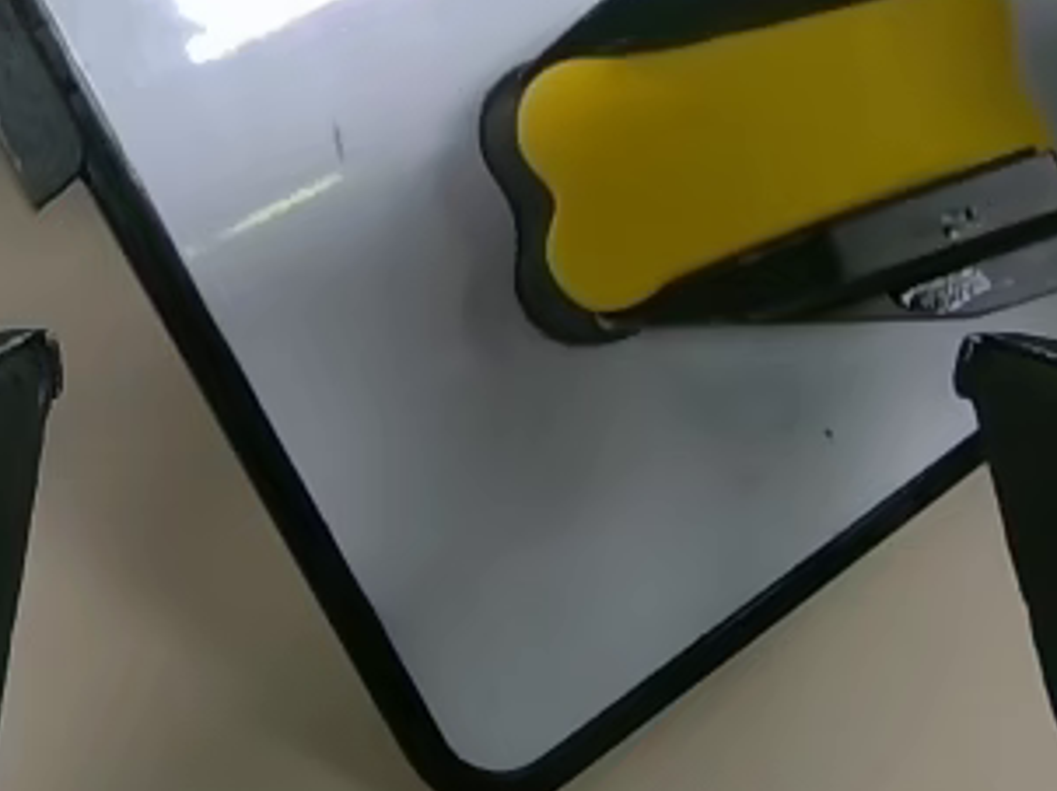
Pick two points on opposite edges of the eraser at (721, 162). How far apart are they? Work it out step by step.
Real size ≈ 5.8 cm
Opposite edges: (517, 215), (1022, 84)
Size in pixels = √((1022 - 517)² + (215 - 84)²) = 522 px
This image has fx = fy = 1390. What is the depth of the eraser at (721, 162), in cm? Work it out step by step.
Depth = focal length × real size / size in pixels = 1390 × 5.8 / 522 = 15.4 cm
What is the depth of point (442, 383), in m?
0.158
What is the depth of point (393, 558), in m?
0.156
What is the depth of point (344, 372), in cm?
15.4
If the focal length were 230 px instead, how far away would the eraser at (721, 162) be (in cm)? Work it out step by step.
Depth = focal length × real size / size in pixels = 230 × 5.8 / 522 = 2.6 cm
